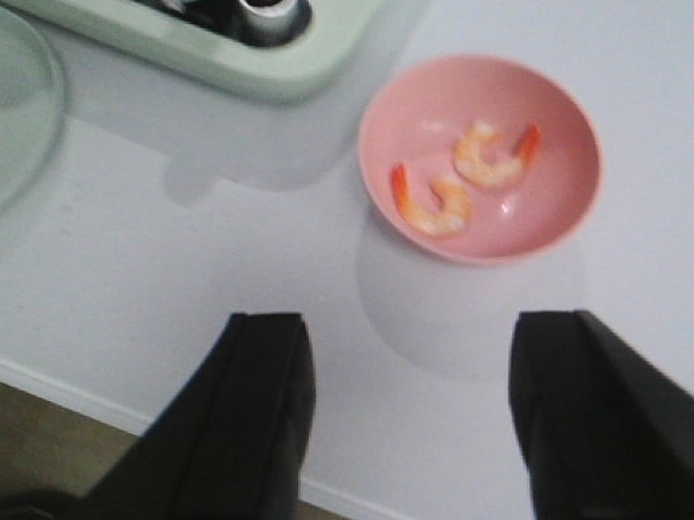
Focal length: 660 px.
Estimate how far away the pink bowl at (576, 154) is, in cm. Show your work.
Physical size ≈ 12.3 cm
Edge pixels: (445, 56), (513, 259)
Size in pixels = √((513 - 445)² + (259 - 56)²) = 214 px
Depth = focal length · physical size / size in pixels = 660 · 12.3 / 214 = 37.9 cm
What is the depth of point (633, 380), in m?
0.086
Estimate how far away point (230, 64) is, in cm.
36.4
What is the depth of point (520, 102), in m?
0.399
